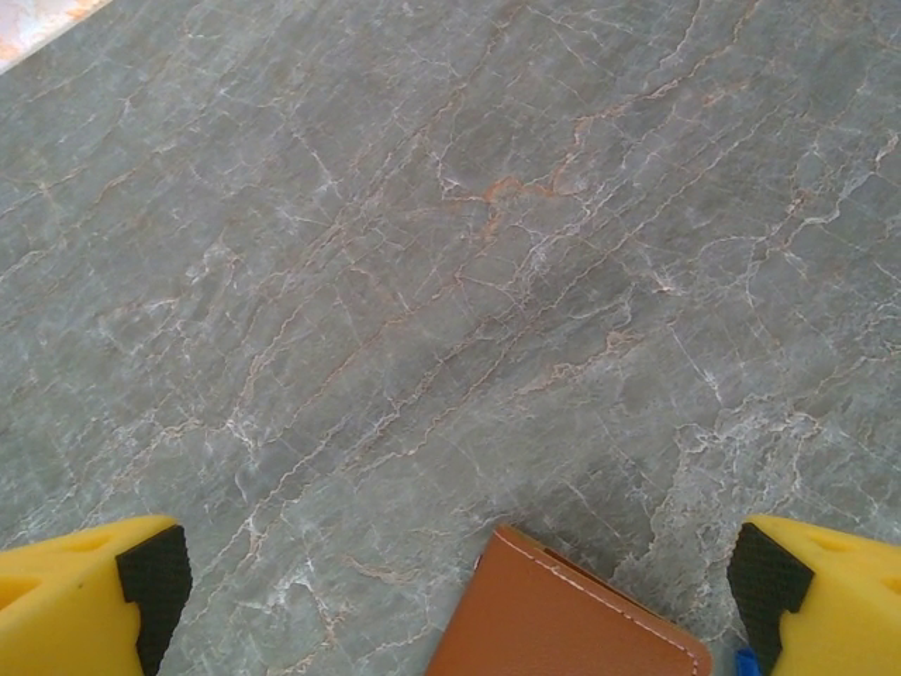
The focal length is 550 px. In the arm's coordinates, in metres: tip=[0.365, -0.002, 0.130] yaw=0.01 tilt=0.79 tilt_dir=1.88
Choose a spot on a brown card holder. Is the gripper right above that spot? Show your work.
Brown card holder: at (562, 620)
Where the gripper would land: (548, 517)
Error right in the picture ~ 0.006 m
Error up in the picture ~ -0.029 m
Picture right, in the arm's axes = (cos(yaw), sin(yaw)) = (cos(0.01), sin(0.01)) = (1.000, 0.010)
Picture up, in the arm's axes = (-sin(yaw), cos(yaw)) = (-0.010, 1.000)
Move = error right * picture right + error up * picture up = 0.006 * (1.000, 0.010) + (-0.029) * (-0.010, 1.000) = (0.006, -0.029) m
Goal = tip + move = (0.365, -0.002) + (0.006, -0.029) = (0.371, -0.031) m
Distance to move = sqrt(0.006**2 + (-0.029)**2) = 0.030 m
Lined up (within 0.02 m)? 0.030 >= 0.02, so no
